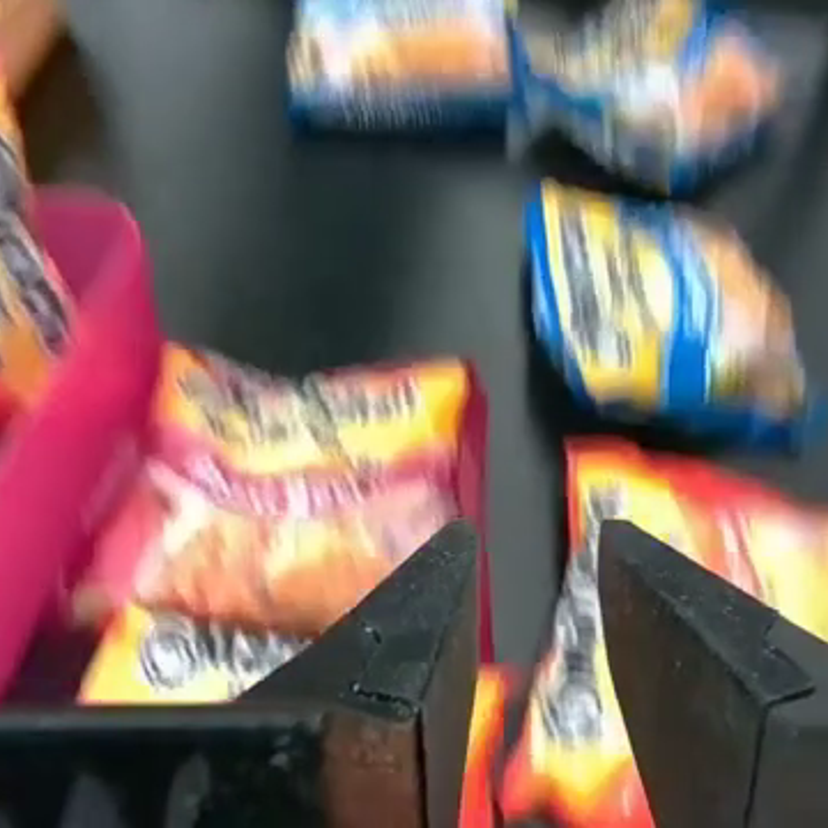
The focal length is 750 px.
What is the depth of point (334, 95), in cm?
40.4
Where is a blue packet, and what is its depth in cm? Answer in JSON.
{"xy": [663, 325], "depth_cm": 29.8}
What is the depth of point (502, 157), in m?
0.410
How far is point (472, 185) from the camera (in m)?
0.398
